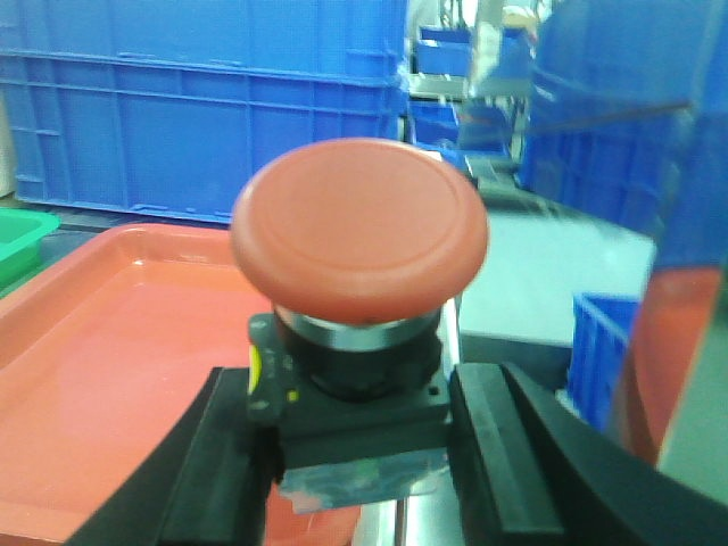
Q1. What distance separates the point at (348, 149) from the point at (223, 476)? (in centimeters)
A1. 5.8 centimeters

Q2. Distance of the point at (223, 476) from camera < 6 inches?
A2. yes

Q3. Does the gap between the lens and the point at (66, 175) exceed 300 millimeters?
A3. yes

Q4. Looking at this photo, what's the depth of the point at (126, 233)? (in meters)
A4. 0.500 meters

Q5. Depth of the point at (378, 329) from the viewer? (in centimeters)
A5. 8.6 centimeters

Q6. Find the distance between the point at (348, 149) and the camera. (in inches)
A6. 4.0 inches

